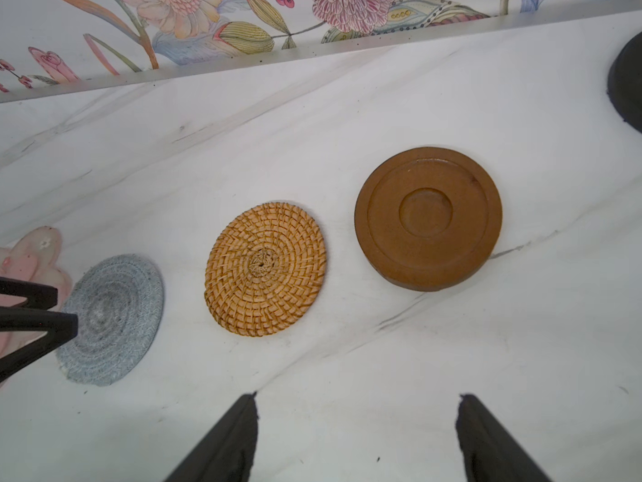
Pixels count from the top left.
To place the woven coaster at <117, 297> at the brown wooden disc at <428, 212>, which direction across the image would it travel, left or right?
right

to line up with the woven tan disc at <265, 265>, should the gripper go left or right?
left

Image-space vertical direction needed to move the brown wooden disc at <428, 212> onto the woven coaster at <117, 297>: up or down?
down

